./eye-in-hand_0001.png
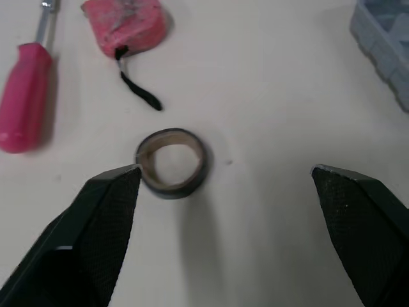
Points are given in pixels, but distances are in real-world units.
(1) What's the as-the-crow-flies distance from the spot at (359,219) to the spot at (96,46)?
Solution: 8.5 inches
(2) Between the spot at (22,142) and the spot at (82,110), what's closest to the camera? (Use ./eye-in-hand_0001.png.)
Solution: the spot at (22,142)
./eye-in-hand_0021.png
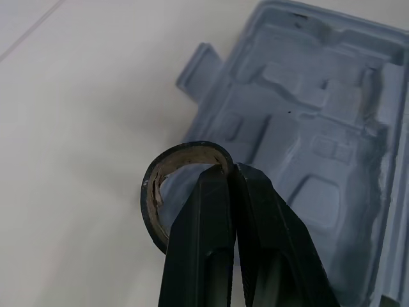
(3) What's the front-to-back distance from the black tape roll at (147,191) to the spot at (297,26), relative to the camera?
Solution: 4.1 inches
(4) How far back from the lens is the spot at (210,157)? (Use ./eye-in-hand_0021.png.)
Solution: 3.7 inches
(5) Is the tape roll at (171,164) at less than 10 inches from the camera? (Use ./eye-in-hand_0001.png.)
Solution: yes
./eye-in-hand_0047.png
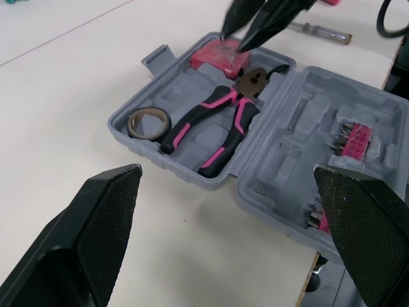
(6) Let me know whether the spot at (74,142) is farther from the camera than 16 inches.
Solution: no
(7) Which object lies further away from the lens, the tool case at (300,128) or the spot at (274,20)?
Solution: the tool case at (300,128)
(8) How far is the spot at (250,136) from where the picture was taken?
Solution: 8.9 inches
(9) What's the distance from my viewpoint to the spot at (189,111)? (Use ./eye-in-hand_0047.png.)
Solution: 10.0 inches
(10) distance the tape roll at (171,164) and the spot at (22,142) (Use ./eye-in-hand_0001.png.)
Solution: 3.6 inches
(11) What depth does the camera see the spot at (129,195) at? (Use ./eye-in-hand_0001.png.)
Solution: 3.5 inches
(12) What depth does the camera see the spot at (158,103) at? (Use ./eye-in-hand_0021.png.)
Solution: 7.2 inches
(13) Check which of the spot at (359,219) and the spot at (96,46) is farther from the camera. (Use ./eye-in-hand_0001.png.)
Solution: the spot at (96,46)
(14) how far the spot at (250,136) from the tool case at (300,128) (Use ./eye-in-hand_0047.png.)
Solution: 2.1 inches
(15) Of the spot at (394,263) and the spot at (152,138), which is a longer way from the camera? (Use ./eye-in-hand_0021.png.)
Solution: the spot at (152,138)
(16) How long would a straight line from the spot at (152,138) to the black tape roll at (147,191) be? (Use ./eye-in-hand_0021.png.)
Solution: 3.2 inches
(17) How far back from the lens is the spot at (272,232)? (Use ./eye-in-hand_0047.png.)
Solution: 7.5 inches
